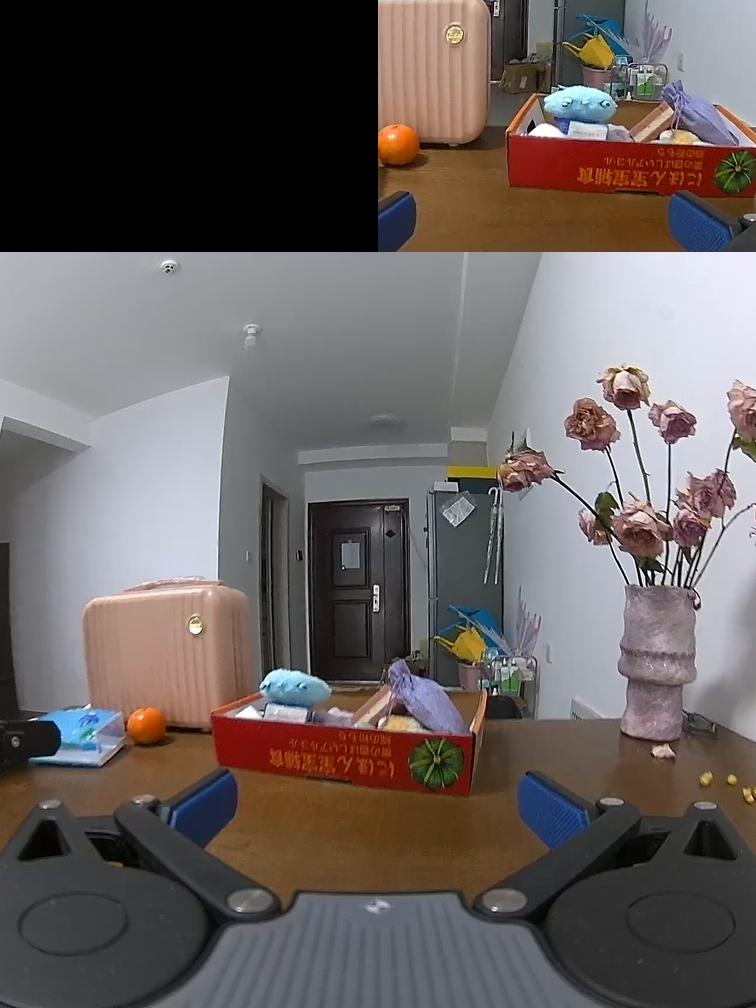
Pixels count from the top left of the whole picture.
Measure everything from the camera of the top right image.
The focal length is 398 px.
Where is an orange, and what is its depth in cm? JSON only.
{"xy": [396, 143], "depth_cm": 50.9}
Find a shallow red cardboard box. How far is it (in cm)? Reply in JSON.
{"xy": [630, 169], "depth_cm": 45.9}
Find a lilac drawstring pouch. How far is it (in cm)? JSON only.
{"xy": [696, 116], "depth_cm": 51.0}
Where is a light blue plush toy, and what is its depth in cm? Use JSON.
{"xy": [579, 104], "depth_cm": 48.4}
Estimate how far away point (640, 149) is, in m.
0.451
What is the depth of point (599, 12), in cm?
313.2
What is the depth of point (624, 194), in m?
0.466
